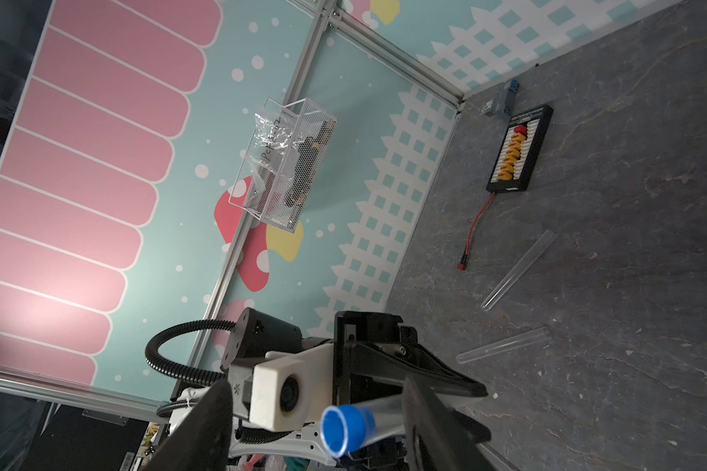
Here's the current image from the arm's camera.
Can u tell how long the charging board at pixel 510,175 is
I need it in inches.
5.9
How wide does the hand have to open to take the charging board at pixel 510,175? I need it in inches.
2.6
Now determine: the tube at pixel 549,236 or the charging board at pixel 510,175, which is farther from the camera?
charging board
